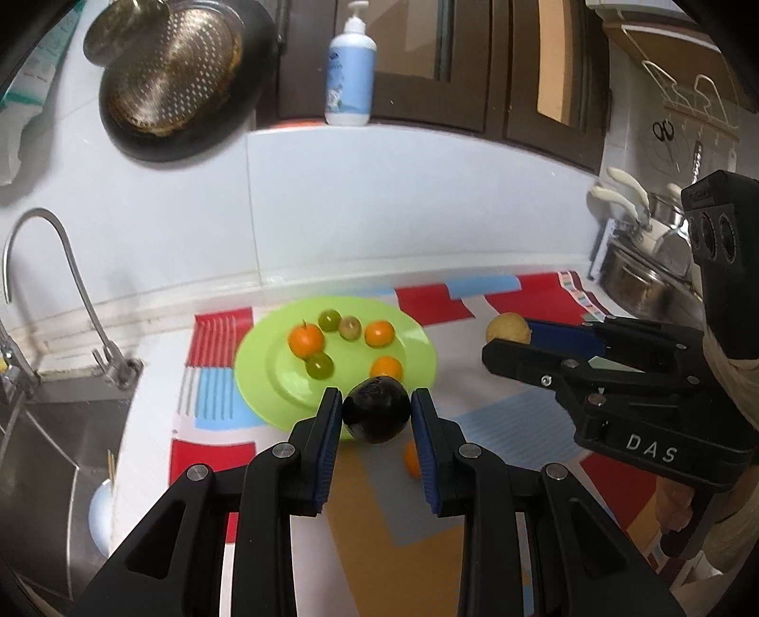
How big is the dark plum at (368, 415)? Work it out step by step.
True size ≈ 3.0 cm
Edges: (347, 430), (406, 390)
Size in the image = sqrt((406 - 347)^2 + (430 - 390)^2) = 71 px
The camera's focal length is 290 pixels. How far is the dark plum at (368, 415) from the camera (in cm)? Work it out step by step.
Distance = focal length * true size / size in the image = 290 * 3.0 / 71 = 12.3 cm
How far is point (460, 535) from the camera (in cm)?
17.7
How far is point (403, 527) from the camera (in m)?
0.18
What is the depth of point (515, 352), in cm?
12.8
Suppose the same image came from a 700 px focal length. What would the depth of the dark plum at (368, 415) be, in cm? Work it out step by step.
Distance = focal length * true size / size in the image = 700 * 3.0 / 71 = 29.6 cm
